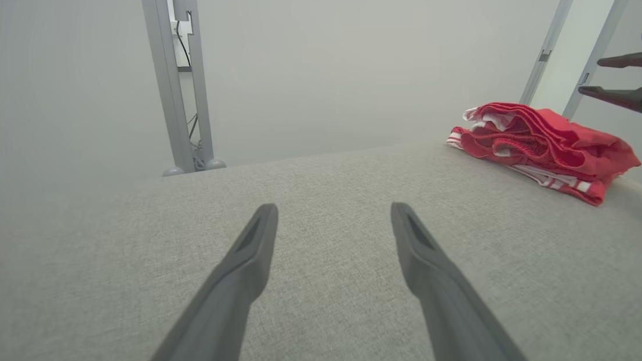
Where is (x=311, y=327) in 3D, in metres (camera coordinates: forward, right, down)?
(0.150, -0.005, 0.075)

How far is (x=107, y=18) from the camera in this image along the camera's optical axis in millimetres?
397

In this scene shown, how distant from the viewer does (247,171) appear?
30.8cm

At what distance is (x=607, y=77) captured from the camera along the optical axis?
2.409 feet

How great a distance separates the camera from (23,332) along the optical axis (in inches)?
5.48

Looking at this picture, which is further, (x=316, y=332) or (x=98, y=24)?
(x=98, y=24)

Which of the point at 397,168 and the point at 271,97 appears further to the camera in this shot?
the point at 271,97

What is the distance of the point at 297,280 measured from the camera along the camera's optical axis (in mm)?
175

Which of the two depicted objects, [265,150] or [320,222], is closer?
[320,222]

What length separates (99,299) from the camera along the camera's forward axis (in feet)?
0.52

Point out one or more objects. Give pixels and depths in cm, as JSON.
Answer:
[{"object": "garment", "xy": [548, 138], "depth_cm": 29.3}]

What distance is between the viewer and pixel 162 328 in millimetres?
146

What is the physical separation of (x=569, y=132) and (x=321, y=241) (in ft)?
0.95

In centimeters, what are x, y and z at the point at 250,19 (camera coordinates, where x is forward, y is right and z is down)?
(48.5, -11.9, -27.4)

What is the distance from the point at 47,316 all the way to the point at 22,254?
67 mm

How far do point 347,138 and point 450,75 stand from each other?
33.0cm

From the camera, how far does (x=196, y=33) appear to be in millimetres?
465

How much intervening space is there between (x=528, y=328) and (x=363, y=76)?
56.8 centimetres
